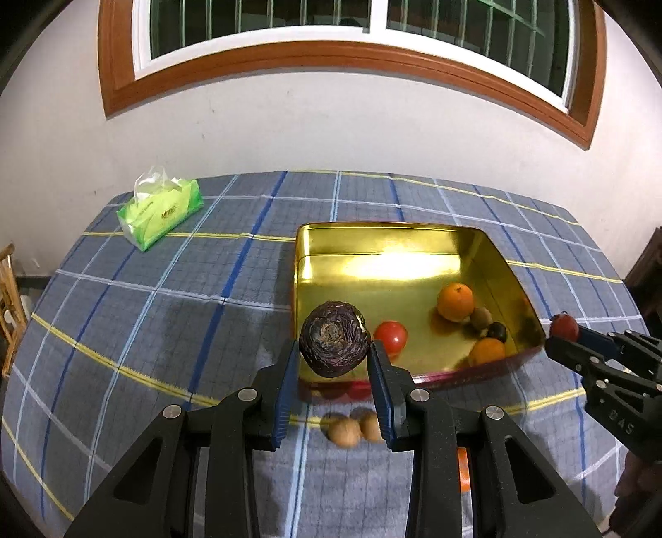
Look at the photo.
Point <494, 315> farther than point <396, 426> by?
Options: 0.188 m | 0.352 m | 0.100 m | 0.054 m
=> 0.188 m
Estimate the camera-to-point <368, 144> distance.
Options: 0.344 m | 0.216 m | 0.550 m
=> 0.550 m
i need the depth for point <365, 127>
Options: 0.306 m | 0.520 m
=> 0.520 m
